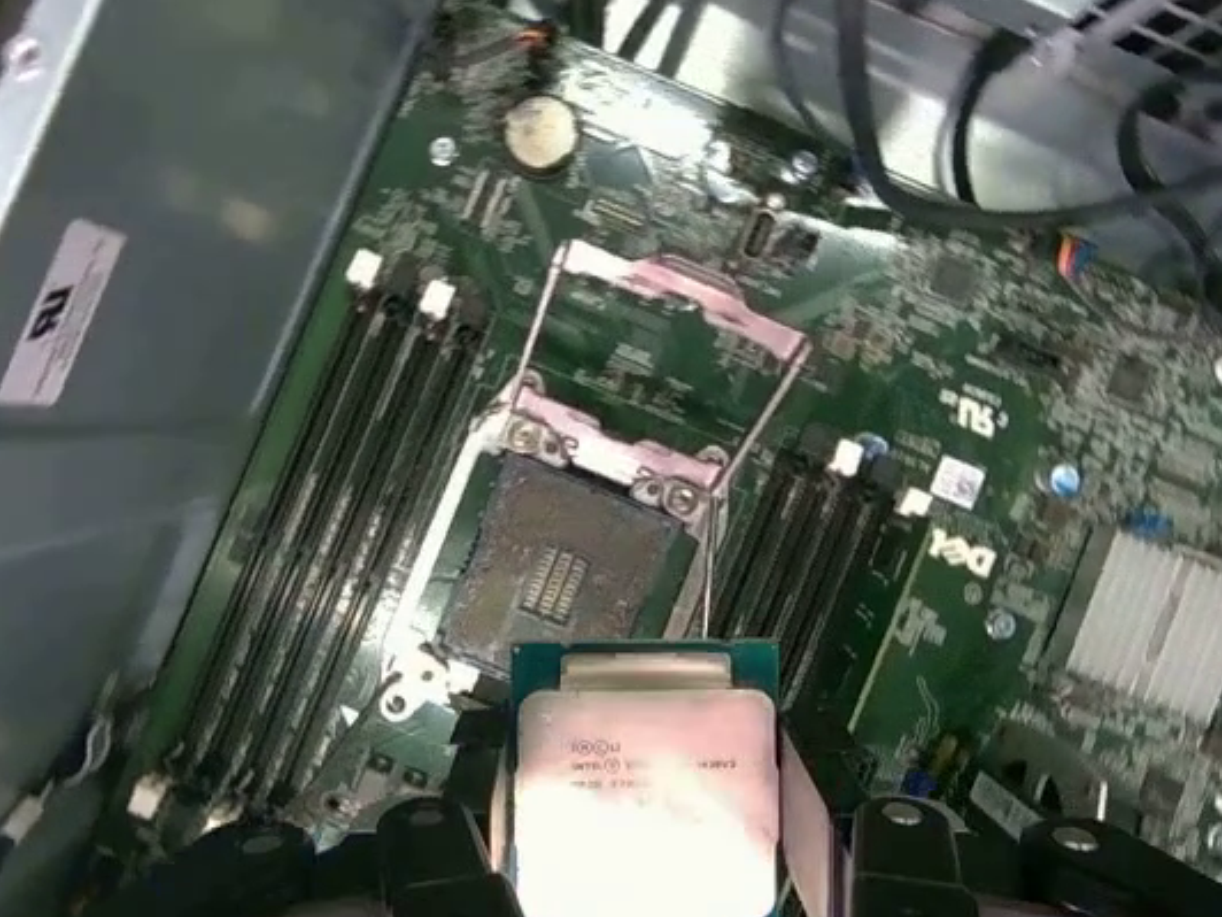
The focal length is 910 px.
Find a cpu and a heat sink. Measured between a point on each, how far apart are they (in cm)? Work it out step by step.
Cpu: at (646, 794), depth ~ 14.5 cm
Heat sink: at (1184, 628), depth ~ 24.6 cm
Difference in the image plane ~ 15.2 cm
Depth difference = 24.6 - 14.5 = 10.1 cm
Distance = sqrt(difference in the image plane**2 + depth difference**2) = sqrt(15.2**2 + 10.1**2) = 18.2 cm
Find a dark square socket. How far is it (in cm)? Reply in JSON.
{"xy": [563, 566], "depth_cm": 25.2}
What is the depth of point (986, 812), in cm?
21.7
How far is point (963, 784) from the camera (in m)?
0.231
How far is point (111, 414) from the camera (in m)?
0.170
